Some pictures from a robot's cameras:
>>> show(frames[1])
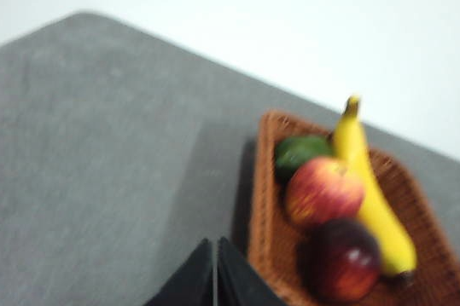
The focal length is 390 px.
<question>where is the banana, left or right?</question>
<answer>right</answer>
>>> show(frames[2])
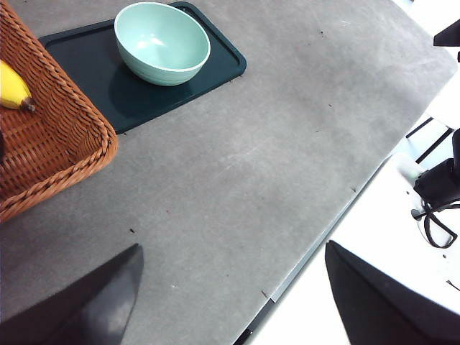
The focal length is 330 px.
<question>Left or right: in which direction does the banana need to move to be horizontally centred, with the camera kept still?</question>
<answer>right</answer>
